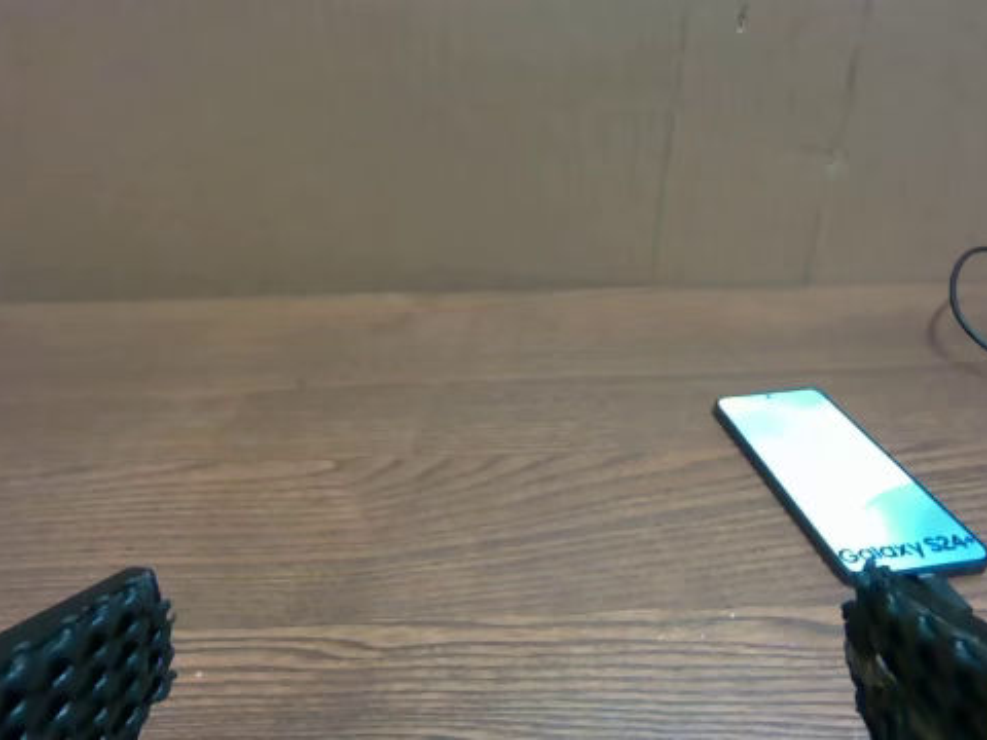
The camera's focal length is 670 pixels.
How far must the end effector move forward until its tips are level with the phone?

20.4 cm

So is the phone left of the fingers, or right of them?

Right

